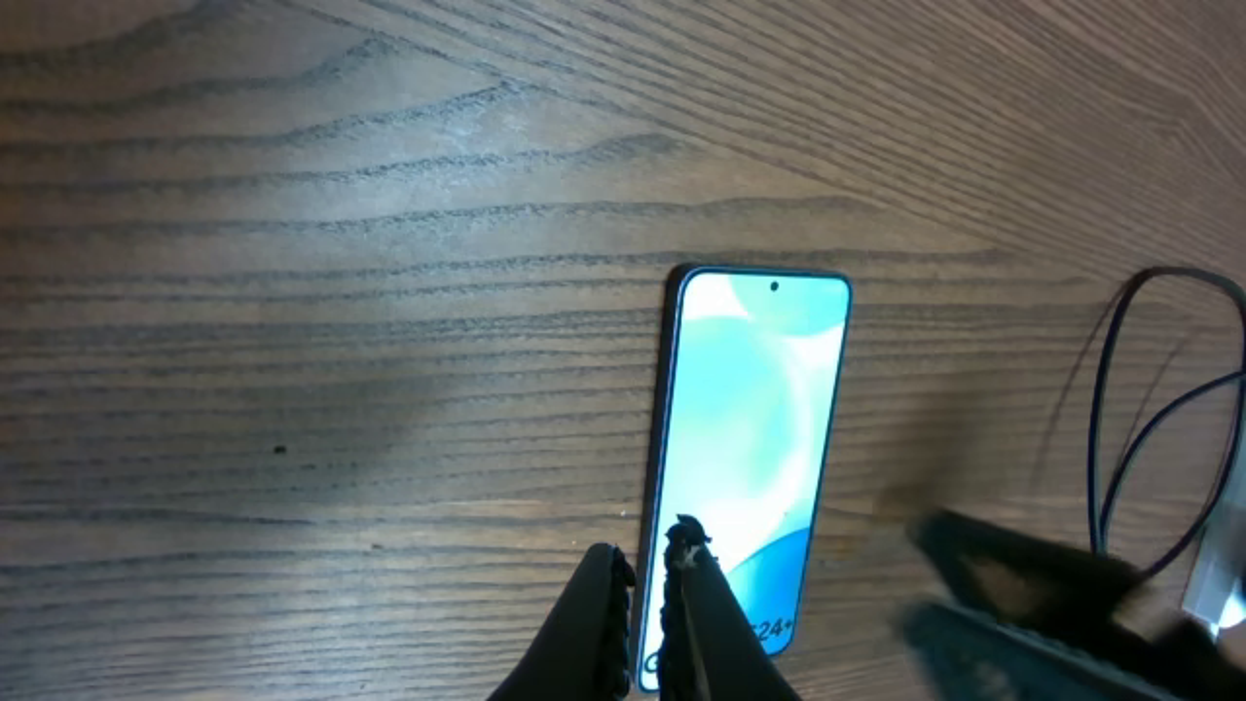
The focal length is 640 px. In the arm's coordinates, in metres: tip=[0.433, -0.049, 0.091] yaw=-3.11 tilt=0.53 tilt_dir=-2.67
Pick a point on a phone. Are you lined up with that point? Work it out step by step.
Phone: pixel (754, 330)
Going straight down, the gripper lands at: (458, 395)
Error right in the picture ≈ 0.096 m
Error up in the picture ≈ 0.012 m
Picture right, in the arm's axes = (cos(yaw), sin(yaw)) = (cos(-3.11), sin(-3.11)) = (-1.000, -0.032)
Picture up, in the arm's axes = (-sin(yaw), cos(yaw)) = (0.032, -1.000)
Move = error right × picture right + error up × picture up = 0.096 × (-1.000, -0.032) + 0.012 × (0.032, -1.000) = (-0.096, -0.015) m
Goal = tip + move = (0.433, -0.049) + (-0.096, -0.015) = (0.337, -0.064) m
Length of the move = √((-0.096)² + (-0.015)²) = 0.097 m
Lined up (within 0.02 m)? 0.097 ≥ 0.02, so no
